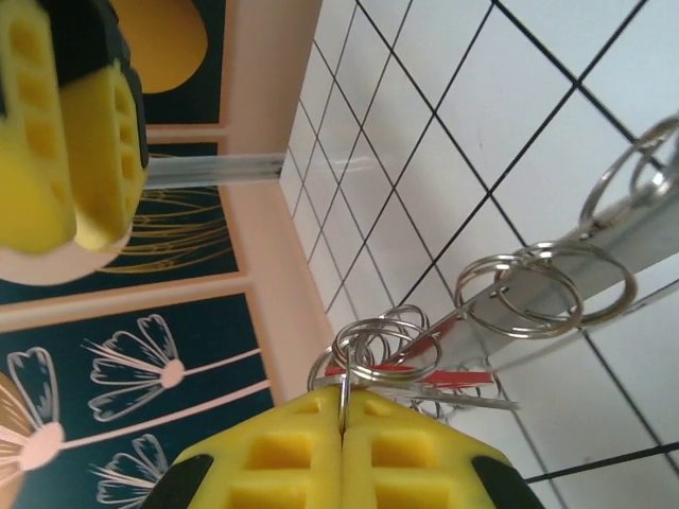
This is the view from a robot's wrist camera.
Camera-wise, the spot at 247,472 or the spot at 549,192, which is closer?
The spot at 247,472.
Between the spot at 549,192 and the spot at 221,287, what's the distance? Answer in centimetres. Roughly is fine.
About 56 centimetres.
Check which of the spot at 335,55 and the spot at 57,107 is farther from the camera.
The spot at 335,55.
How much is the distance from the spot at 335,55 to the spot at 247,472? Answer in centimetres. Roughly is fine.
About 57 centimetres.
